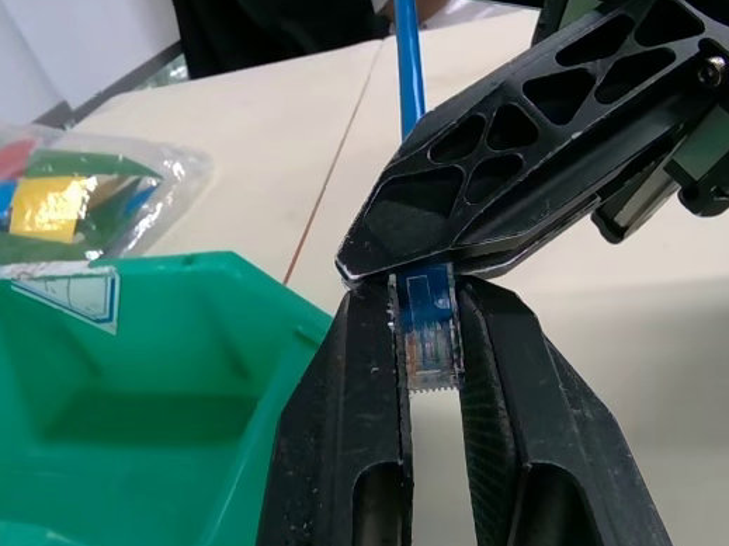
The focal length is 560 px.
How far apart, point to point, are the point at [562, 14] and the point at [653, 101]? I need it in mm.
Straight line: 39 mm.
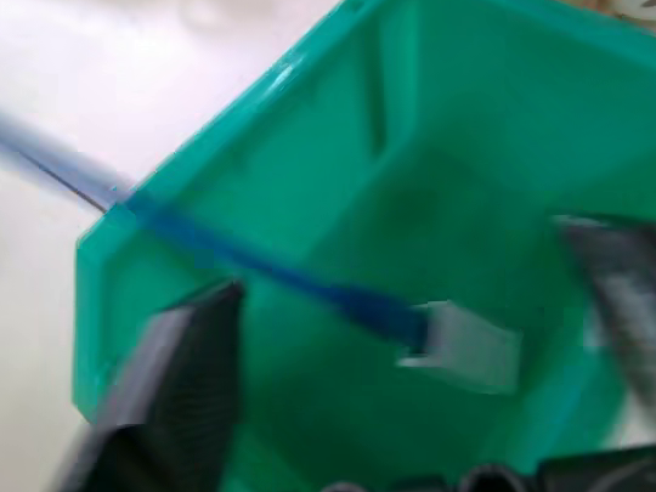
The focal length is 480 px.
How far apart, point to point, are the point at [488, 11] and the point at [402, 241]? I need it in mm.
Straight line: 89 mm.
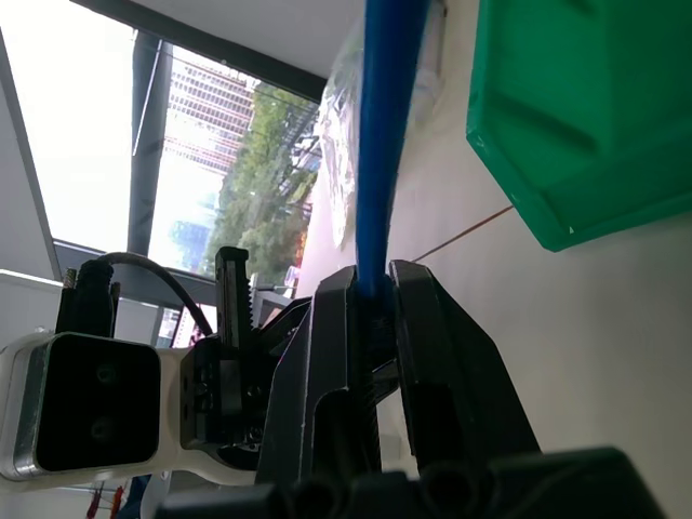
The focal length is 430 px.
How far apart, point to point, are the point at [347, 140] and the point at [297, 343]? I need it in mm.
Straight line: 425 mm.
